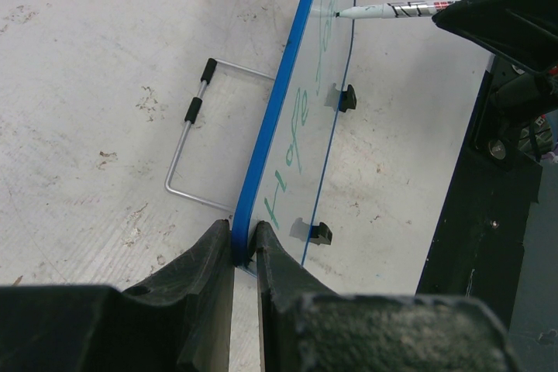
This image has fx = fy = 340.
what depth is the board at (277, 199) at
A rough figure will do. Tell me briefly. The scene depth at the board at (277, 199) is 0.16 meters.
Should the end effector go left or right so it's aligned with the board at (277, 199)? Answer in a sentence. In this image, the board at (277, 199) sits on the gripper's right.
